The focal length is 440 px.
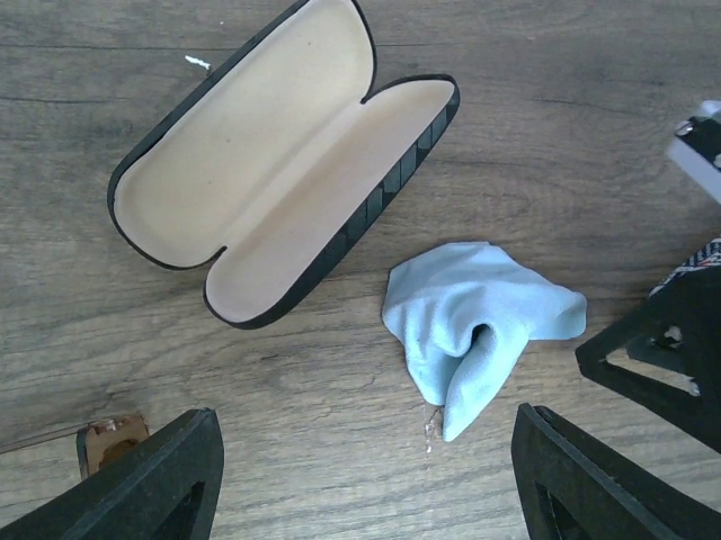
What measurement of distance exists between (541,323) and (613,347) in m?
0.033

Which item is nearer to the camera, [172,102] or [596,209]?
[172,102]

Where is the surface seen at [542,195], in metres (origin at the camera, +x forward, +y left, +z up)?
(0.261, -0.105, 0.047)

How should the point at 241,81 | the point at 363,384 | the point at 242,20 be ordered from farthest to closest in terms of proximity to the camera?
the point at 242,20 > the point at 363,384 > the point at 241,81

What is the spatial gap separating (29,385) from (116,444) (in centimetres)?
5.9

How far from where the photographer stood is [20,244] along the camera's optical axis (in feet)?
0.689

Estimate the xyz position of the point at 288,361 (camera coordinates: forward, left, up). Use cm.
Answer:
(21.9, 3.8, -4.4)

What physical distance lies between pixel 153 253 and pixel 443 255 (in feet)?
0.459

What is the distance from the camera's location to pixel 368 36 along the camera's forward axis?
0.768 ft

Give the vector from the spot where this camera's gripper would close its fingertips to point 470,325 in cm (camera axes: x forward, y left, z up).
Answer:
(9.6, -4.5, 1.2)

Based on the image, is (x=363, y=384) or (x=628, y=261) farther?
(x=628, y=261)

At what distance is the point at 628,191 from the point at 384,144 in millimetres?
165

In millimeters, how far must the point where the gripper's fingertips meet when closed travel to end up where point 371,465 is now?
134

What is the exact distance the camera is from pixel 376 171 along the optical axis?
19.8cm

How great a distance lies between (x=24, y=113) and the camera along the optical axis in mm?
222

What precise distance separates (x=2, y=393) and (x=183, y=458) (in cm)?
18.0

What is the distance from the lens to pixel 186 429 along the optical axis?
80mm

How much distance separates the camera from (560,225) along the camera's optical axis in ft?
0.848

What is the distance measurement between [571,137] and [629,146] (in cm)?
4.0

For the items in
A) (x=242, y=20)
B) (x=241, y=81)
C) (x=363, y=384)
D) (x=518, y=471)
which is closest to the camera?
(x=518, y=471)

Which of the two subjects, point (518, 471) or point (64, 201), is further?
point (64, 201)

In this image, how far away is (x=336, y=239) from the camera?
183mm

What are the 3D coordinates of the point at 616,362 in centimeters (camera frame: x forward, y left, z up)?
(24.7, -14.2, -5.0)

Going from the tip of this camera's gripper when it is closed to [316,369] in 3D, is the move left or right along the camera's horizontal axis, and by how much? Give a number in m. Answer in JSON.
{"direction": "left", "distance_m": 0.025}

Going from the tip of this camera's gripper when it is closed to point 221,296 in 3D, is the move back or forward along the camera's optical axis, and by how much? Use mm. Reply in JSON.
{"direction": "forward", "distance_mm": 103}

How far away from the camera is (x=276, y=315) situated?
0.580 ft

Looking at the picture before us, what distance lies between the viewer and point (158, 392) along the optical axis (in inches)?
8.15
